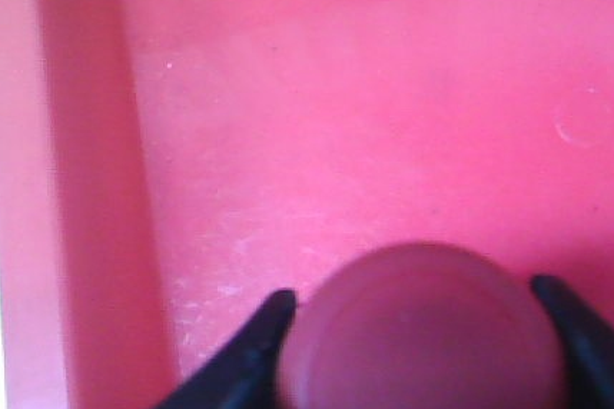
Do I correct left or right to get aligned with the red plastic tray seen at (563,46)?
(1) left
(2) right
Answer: (2) right
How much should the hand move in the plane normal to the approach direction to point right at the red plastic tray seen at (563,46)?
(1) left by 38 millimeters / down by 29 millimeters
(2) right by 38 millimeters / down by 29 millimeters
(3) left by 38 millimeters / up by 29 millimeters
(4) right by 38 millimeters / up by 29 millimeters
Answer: (4) right by 38 millimeters / up by 29 millimeters
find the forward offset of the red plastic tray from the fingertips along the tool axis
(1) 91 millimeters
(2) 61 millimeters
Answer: (1) 91 millimeters
